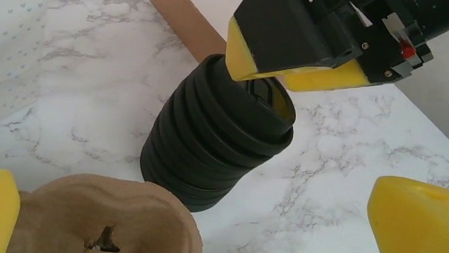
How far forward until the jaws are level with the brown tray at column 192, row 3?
34.4 cm

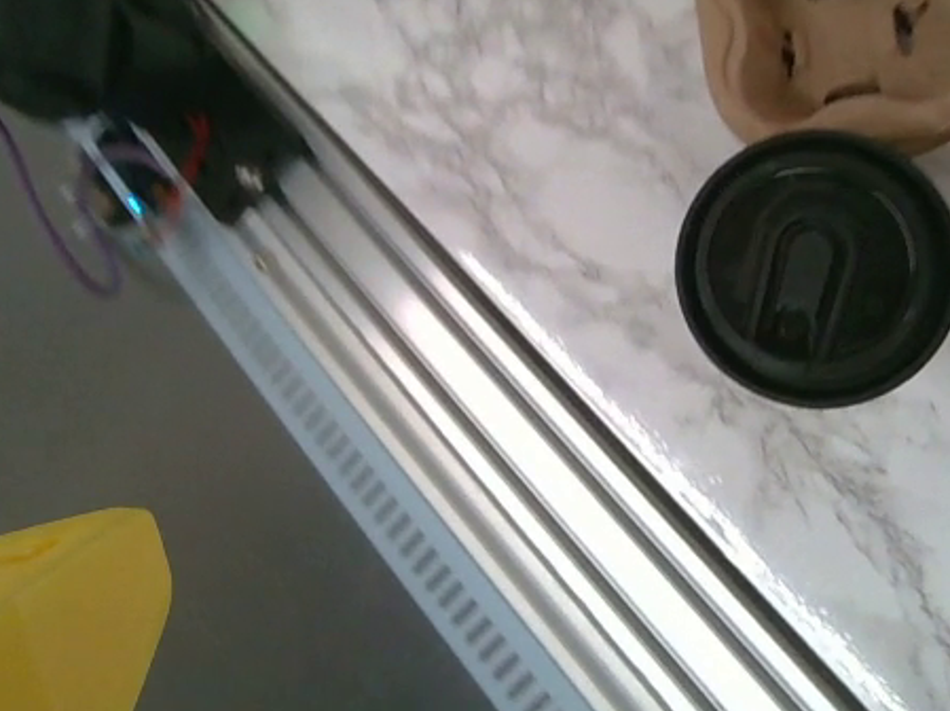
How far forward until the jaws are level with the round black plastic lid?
15.6 cm

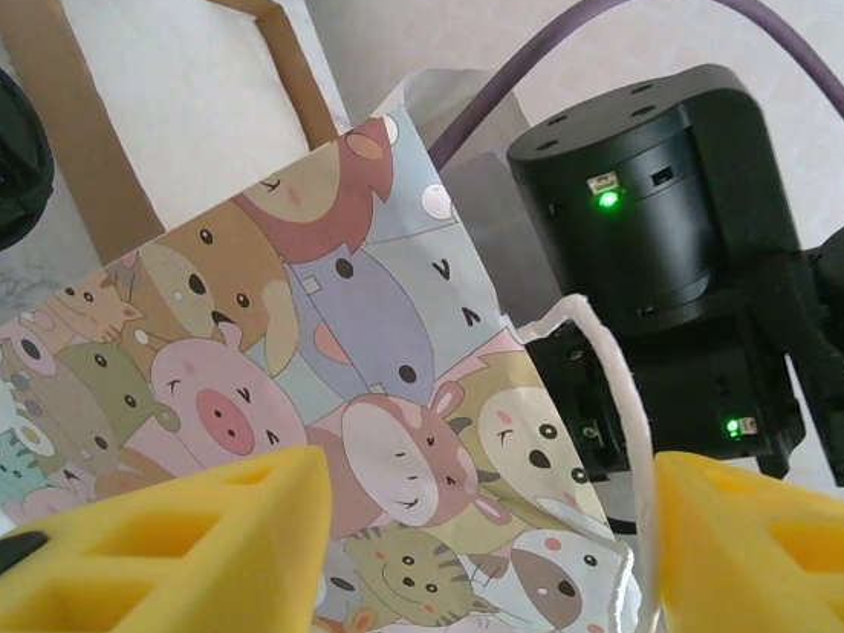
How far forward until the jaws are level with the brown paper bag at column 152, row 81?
32.9 cm

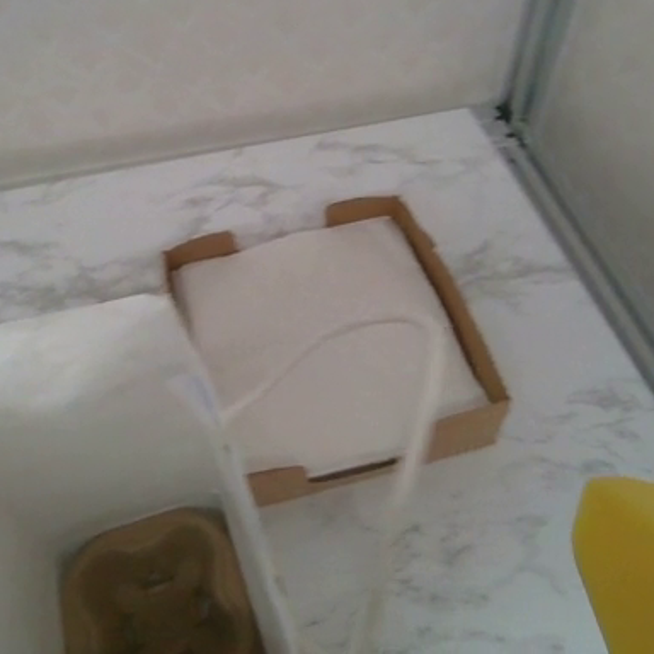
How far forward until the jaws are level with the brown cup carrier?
22.4 cm

